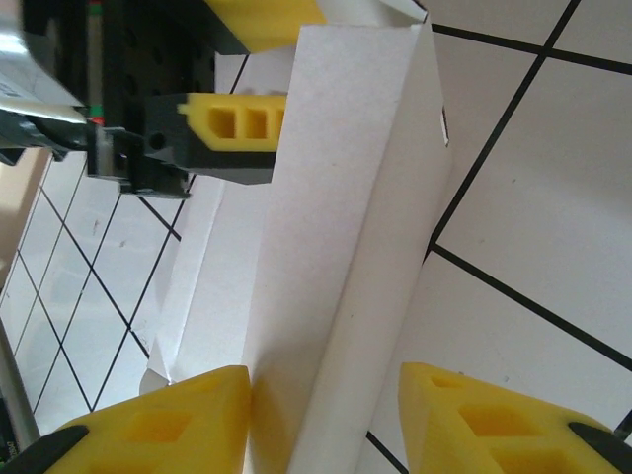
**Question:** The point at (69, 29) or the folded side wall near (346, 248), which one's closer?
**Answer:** folded side wall near (346, 248)

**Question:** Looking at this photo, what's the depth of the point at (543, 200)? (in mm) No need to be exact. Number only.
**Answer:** 166

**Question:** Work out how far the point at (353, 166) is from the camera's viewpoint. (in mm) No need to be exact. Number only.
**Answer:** 81

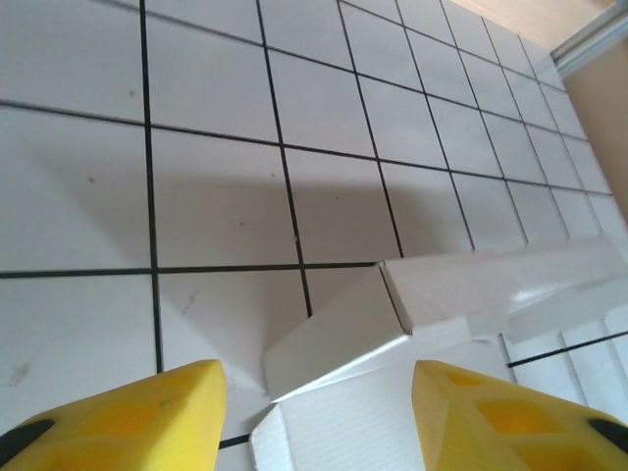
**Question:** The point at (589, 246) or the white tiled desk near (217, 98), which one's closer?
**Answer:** point at (589, 246)

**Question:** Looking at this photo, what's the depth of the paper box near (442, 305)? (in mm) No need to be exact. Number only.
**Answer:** 147

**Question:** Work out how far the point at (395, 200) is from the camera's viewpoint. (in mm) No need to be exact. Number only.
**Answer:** 354

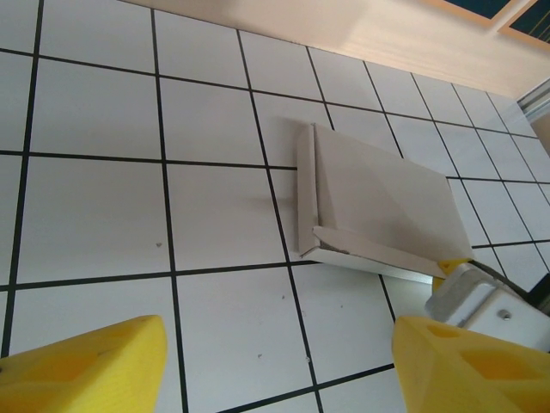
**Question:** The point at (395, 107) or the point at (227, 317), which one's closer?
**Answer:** point at (227, 317)

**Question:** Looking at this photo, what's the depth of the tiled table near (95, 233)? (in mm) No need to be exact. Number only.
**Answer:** 247

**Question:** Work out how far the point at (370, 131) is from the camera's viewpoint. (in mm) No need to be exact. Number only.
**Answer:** 436

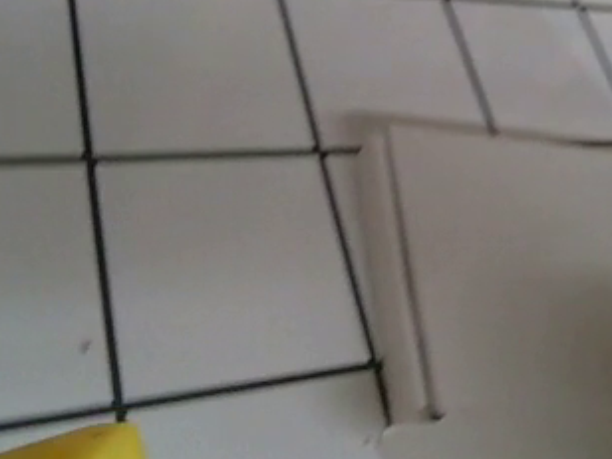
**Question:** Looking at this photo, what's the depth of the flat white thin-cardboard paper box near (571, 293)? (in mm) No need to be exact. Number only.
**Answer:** 365

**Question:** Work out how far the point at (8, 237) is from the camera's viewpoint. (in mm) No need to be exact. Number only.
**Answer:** 299

